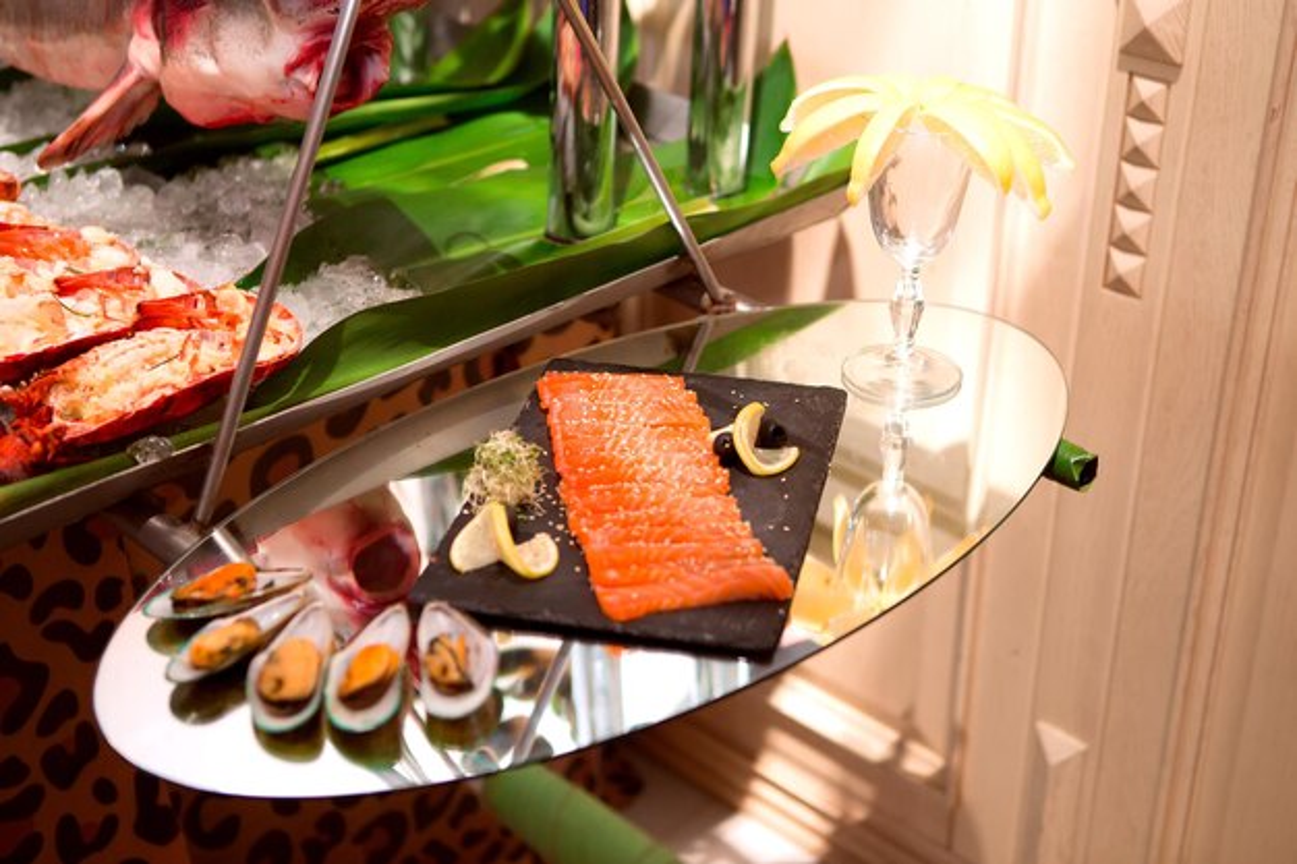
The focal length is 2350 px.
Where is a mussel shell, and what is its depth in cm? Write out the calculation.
Pixel: (226, 608)
Endpoints: (146, 614), (309, 577)
Apparent size = √((309 − 146)² + (614 − 577)²) = 167 px
Real size ≈ 9.5 cm
Distance from the camera = focal length × real size / apparent size = 2350 × 9.5 / 167 = 133.7 cm
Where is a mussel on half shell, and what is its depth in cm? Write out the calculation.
Pixel: (222, 591)
Endpoints: (143, 610), (309, 572)
Apparent size = √((309 − 143)² + (610 − 572)²) = 170 px
Real size ≈ 9.5 cm
Distance from the camera = focal length × real size / apparent size = 2350 × 9.5 / 170 = 131.3 cm
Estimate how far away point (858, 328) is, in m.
1.66
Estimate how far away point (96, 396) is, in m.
1.49
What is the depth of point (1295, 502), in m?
1.79
